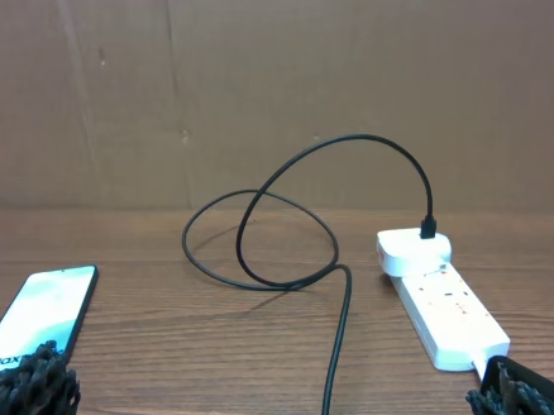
(1) Side offset from my fingertips to the phone (m)? A rough figure will do.
Solution: left: 0.23 meters
(2) depth from camera for the phone
Use m. A rough figure will do.
Solution: about 0.40 meters
